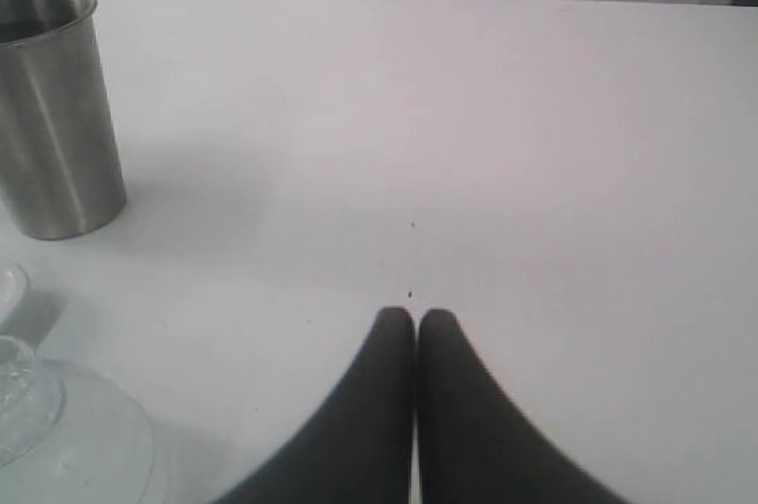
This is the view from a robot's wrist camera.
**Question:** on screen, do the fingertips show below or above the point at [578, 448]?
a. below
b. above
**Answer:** b

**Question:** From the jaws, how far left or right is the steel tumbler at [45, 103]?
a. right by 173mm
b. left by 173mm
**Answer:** b

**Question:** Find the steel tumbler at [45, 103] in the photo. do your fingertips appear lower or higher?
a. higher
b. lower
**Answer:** b

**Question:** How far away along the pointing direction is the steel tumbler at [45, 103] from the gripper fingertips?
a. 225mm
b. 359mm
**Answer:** a

